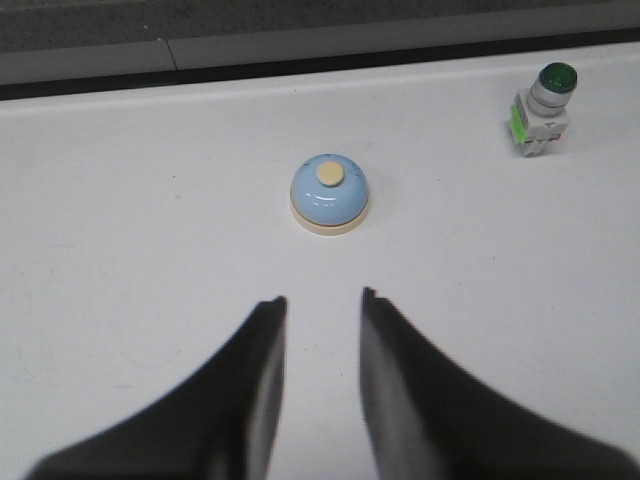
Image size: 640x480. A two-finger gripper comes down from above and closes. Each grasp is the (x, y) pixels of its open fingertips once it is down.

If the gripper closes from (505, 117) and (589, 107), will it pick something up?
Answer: Yes

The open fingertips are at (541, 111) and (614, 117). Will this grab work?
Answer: No

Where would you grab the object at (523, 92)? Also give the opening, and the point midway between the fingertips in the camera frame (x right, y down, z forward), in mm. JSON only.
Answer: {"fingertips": [[515, 86], [577, 115]], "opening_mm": 49, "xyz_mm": [167, -87, 368]}

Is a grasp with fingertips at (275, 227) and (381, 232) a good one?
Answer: No

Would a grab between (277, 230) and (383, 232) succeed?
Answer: No

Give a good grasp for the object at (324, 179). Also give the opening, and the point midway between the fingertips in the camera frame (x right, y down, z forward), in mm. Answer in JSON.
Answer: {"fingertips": [[277, 196], [380, 198]], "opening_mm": 81, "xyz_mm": [6, -16, 382]}

